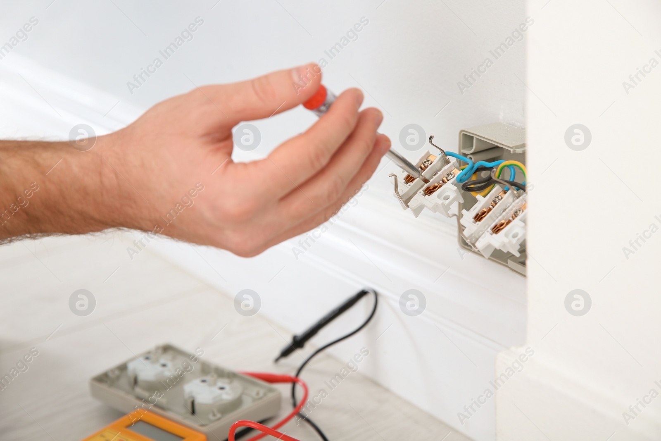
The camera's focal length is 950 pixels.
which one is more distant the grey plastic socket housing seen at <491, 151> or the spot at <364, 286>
The spot at <364, 286>

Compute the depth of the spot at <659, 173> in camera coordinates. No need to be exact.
Approx. 38 cm

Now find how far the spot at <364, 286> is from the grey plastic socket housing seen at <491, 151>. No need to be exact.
Approx. 16 cm

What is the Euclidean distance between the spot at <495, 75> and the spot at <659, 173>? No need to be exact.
Approx. 16 cm

